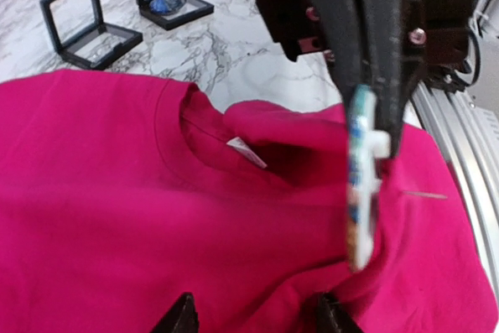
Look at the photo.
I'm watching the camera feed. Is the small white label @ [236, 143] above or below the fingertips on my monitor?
Above
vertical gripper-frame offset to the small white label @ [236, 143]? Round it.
0.02m up
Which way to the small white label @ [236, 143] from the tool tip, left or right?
Left
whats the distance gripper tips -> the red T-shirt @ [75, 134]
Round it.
0.18m
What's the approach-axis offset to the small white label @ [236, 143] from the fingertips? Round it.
0.11m
